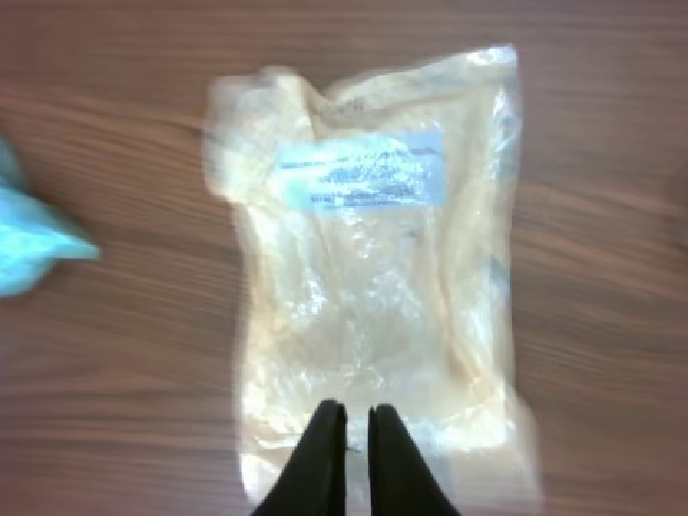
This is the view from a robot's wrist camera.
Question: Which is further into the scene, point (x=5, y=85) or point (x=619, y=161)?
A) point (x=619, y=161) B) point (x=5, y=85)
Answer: B

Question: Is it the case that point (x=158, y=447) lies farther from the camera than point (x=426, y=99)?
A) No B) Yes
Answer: B

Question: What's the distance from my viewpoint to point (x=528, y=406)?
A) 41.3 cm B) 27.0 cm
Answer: B

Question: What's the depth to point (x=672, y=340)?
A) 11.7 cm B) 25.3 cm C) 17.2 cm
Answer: B

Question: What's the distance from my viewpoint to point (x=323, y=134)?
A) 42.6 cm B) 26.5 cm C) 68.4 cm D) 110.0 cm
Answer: B

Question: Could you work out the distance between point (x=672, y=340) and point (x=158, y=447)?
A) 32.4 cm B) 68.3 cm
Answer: A

